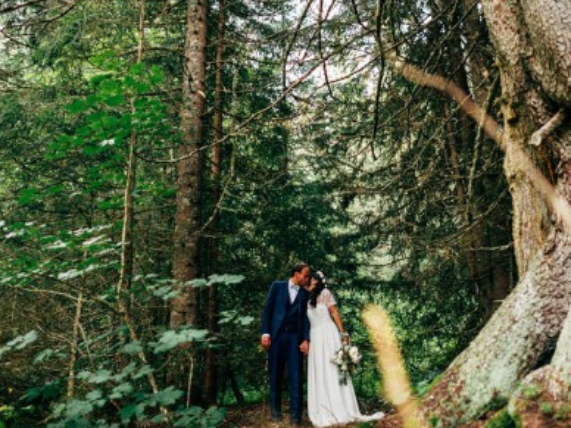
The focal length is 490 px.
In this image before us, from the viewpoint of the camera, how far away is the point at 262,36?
990cm

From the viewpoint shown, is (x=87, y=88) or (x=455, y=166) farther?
(x=87, y=88)

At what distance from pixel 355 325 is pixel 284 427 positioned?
635 centimetres

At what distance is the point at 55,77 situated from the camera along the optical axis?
36.3ft

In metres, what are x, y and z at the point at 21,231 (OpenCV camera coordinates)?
(-1.90, 0.12, 3.72)

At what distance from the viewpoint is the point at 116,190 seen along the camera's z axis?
8.70 meters

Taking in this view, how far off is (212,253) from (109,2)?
4831 mm

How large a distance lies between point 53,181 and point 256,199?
148 inches

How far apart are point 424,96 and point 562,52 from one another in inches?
179

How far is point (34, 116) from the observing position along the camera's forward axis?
855 centimetres

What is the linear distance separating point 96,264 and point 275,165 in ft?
21.9

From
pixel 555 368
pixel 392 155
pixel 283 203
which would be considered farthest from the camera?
pixel 283 203

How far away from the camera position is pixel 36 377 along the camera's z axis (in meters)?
7.39

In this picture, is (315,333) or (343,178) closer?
(315,333)

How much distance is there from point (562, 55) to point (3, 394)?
885 cm

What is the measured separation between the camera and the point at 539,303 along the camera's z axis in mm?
3326

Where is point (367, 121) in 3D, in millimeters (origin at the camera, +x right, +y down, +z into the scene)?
(1386, -1570, 8164)

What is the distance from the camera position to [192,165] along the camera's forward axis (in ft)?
25.8

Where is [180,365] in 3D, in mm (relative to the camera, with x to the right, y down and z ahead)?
(-1385, 2008, 6805)

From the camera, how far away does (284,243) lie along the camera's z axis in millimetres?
10723

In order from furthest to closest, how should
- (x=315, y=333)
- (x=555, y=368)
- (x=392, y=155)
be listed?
1. (x=392, y=155)
2. (x=315, y=333)
3. (x=555, y=368)

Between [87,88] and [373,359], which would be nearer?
[87,88]

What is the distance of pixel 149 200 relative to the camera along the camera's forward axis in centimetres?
893
